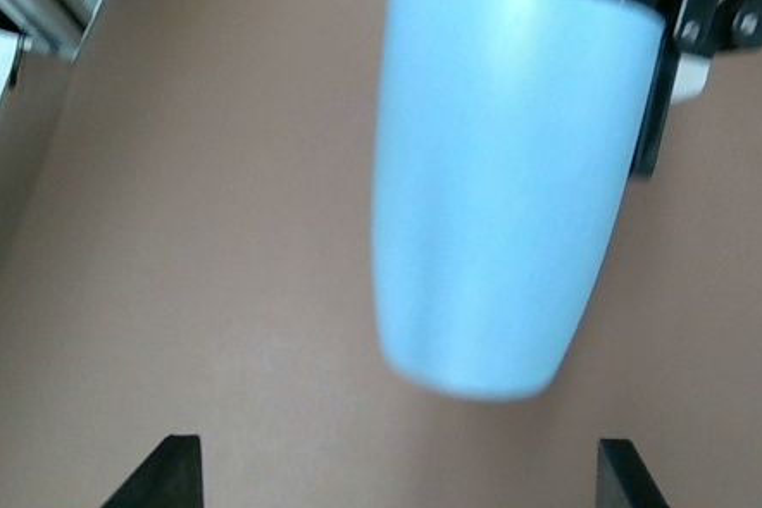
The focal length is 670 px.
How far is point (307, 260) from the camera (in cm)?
55.6
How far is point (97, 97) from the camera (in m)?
0.575
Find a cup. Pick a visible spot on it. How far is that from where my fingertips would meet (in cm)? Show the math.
Where the fingertips would meet: at (403, 450), depth ≈ 16.4 cm
Cup: at (518, 78), depth ≈ 18.5 cm
Ahead = object depth - fingertip depth = 18.5 - 16.4 = 2.1 cm
Right of the fingertips ≈ 3.1 cm
Down from the fingertips ≈ -9.6 cm
Total distance = √(ahead² + right² + down²) = √(2.1² + 3.1² + (-9.6)²) = 10.3 cm
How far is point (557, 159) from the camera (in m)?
0.192
